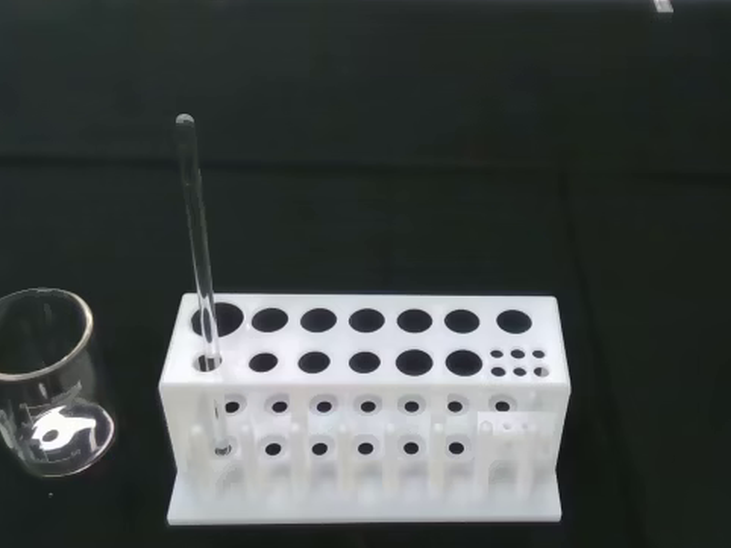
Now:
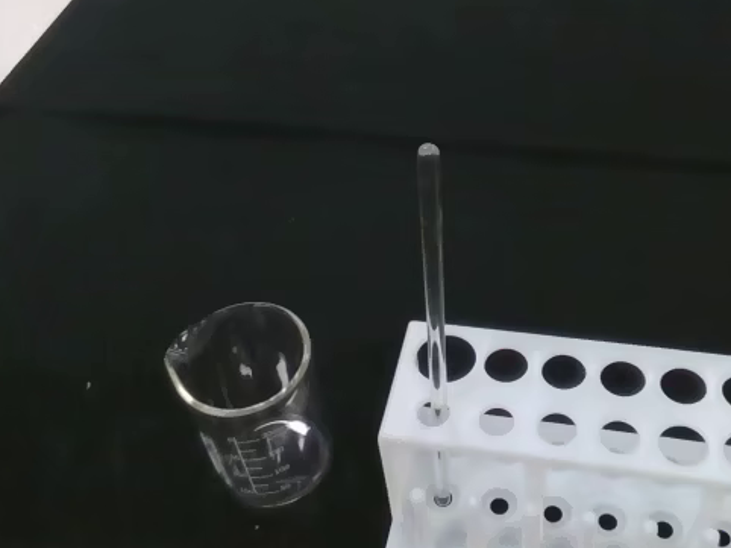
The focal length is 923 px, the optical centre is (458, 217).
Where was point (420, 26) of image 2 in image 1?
[185, 65]
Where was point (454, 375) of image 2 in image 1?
[224, 332]
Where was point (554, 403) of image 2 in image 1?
[311, 343]
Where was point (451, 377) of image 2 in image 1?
[221, 333]
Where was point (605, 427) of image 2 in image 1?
[353, 357]
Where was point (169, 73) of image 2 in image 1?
out of view
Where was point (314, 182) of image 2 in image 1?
[88, 202]
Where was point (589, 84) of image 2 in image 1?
[340, 109]
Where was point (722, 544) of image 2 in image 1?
[457, 451]
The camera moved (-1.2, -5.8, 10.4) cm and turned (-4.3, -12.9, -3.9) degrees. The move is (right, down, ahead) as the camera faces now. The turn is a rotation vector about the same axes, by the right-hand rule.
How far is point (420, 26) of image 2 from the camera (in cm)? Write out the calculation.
Match in image 1: (185, 65)
Lens distortion: small
Without the rotation = (185, 65) rotated by (4.3, 12.9, 3.9) degrees = (411, -11)
Parallax in y = -11 - 26 = -37 px
Pixels from centre = -11 - 217 = -228 px
Depth = (focal length * move down - pixels from centre * move ahead) / parallax = (923 * (-5.8) - (-228) * 10.4) / (-37) = (-5353.4 - (-2371.2)) / (-37) = -2982.2 / (-37) = 80.6 cm
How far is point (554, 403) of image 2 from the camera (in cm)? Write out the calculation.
Match in image 1: (311, 343)
Lens distortion: small
Without the rotation = (311, 343) rotated by (4.3, 12.9, 3.9) degrees = (515, 269)
Parallax in y = 269 - 403 = -134 px
Pixels from centre = 269 - 217 = 52 px
Depth = (focal length * move down - pixels from centre * move ahead) / parallax = (923 * (-5.8) - 52 * 10.4) / (-134) = (-5353.4 - 540.8) / (-134) = -5894.2 / (-134) = 44.0 cm
